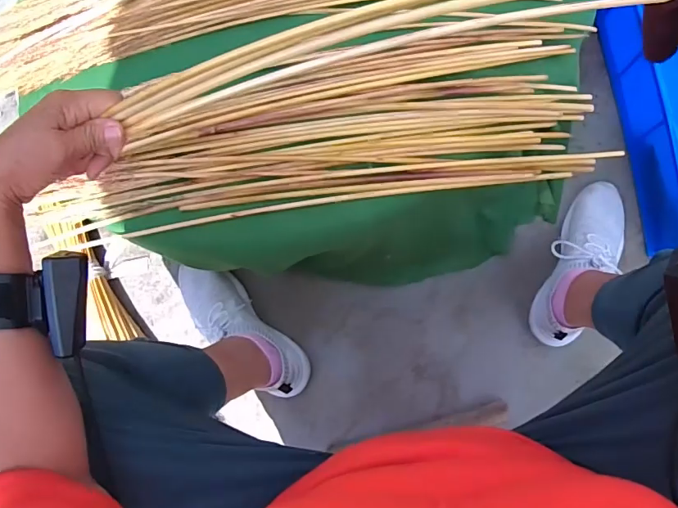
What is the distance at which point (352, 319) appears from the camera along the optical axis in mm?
761

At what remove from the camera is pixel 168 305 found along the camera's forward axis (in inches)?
31.37

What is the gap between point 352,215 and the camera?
0.568 m

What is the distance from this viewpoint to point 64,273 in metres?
0.305

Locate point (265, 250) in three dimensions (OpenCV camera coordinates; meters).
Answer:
(-0.088, -0.004, 0.596)

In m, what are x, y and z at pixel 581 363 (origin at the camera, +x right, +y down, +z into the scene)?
(0.362, 0.171, 0.689)

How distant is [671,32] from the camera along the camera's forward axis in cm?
23.0

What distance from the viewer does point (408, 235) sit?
632 millimetres

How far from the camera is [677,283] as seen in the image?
0.208 metres

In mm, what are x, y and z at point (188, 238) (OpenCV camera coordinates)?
(-183, -18, 587)

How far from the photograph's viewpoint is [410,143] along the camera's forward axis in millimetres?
541

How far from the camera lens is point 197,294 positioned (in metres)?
0.738
